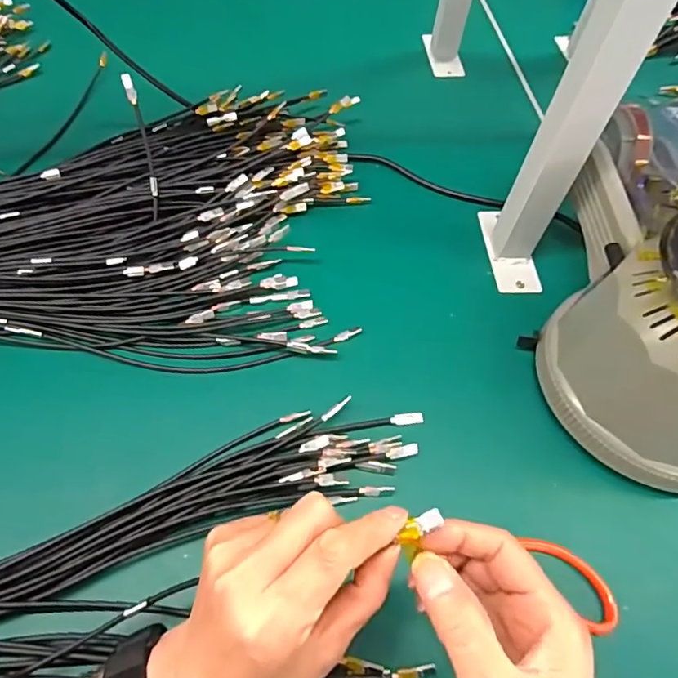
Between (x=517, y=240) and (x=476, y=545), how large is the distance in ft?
0.957

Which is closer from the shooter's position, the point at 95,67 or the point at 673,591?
the point at 673,591

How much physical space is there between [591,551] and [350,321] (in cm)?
23.5

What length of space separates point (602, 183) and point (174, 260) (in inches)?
14.23

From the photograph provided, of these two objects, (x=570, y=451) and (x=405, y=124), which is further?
(x=405, y=124)

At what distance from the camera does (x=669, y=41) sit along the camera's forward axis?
0.684m

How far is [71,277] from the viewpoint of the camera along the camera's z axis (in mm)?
425

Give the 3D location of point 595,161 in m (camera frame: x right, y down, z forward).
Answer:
(0.204, -0.145, 0.413)

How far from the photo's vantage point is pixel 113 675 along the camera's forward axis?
0.812ft

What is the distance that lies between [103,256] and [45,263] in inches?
1.87

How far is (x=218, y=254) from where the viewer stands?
457 millimetres

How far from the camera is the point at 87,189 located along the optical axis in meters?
0.480

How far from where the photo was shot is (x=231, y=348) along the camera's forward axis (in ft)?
1.396

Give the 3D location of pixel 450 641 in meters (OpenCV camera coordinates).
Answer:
(0.041, 0.113, 0.208)

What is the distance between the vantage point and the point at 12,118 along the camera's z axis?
57.2 centimetres

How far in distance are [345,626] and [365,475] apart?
0.146 m

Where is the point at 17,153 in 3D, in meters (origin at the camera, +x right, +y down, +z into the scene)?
(-0.368, -0.214, 0.543)

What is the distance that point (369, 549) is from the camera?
0.730 ft

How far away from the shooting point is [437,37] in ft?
2.062

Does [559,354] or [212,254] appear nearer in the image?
[559,354]

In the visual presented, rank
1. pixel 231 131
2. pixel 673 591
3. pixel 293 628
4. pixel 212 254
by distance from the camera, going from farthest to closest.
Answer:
pixel 231 131 > pixel 212 254 > pixel 673 591 > pixel 293 628

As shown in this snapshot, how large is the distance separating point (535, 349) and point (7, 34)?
30.96 inches

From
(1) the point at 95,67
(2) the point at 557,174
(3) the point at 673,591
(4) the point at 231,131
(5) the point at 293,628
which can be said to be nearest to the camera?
(5) the point at 293,628
